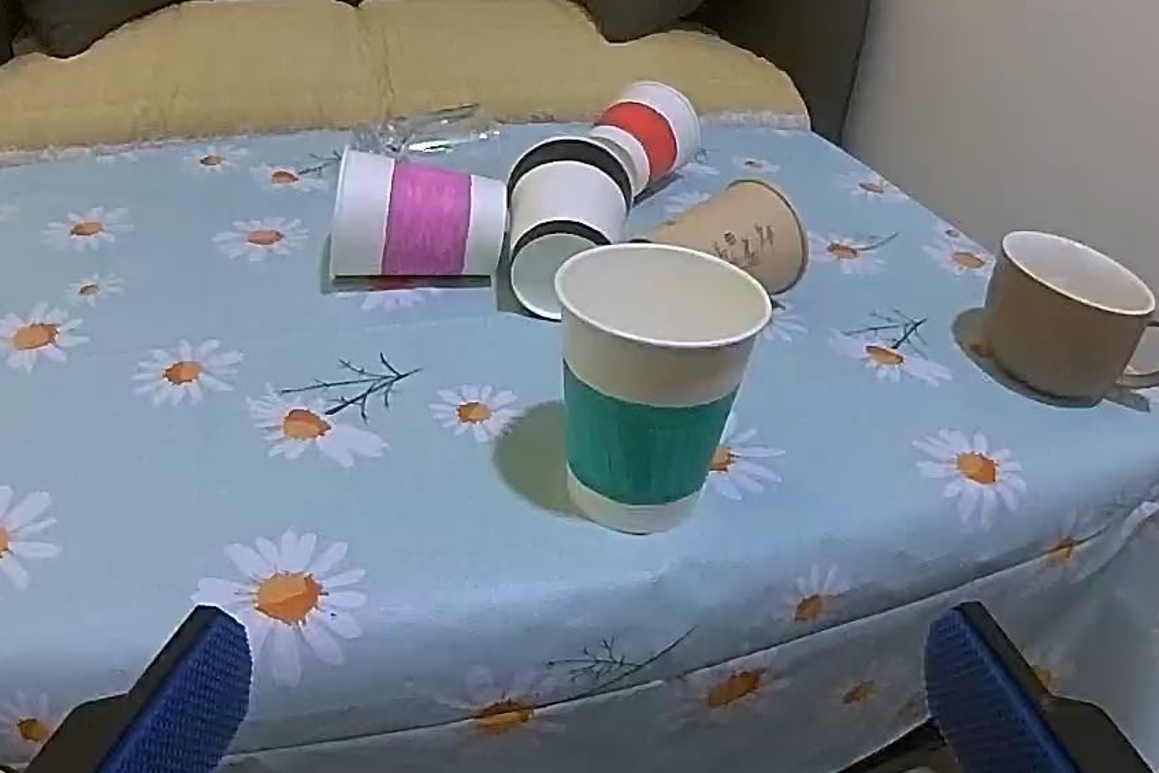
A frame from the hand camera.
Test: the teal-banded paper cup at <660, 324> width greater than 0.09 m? No
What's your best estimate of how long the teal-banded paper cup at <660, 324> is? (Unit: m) About 0.107 m
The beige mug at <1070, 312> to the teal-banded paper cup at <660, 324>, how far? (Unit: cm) About 25.8 cm
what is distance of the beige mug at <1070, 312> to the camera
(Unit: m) About 0.398 m
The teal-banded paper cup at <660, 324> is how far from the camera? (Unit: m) About 0.284 m
